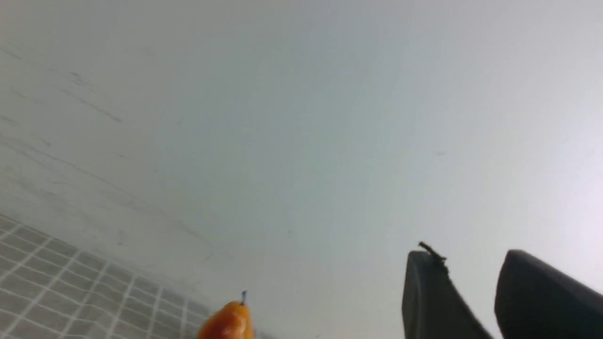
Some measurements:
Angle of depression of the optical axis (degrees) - 0°
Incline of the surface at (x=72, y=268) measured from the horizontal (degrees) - 0°
